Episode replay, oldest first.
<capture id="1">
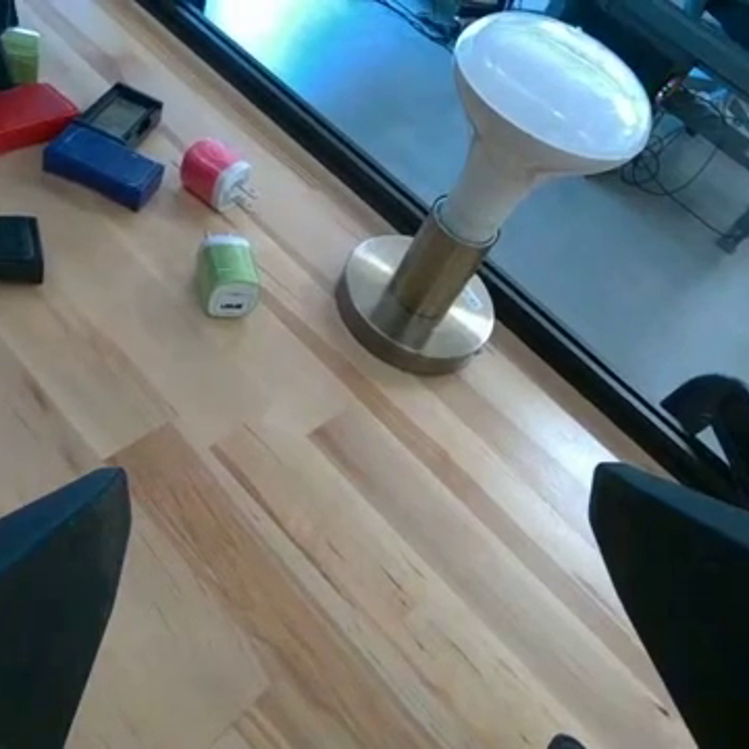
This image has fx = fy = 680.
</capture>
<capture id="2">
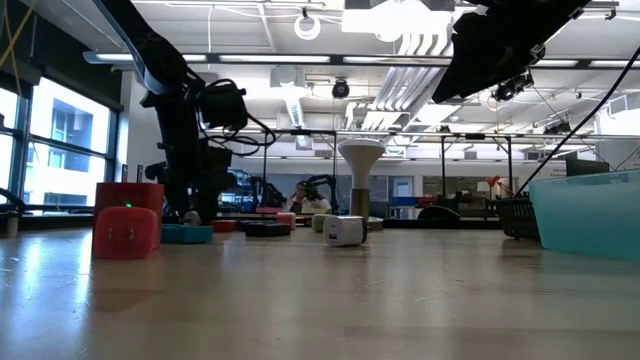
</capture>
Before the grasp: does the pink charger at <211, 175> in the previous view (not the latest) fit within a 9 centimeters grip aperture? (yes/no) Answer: yes
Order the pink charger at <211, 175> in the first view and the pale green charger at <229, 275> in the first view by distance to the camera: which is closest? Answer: the pale green charger
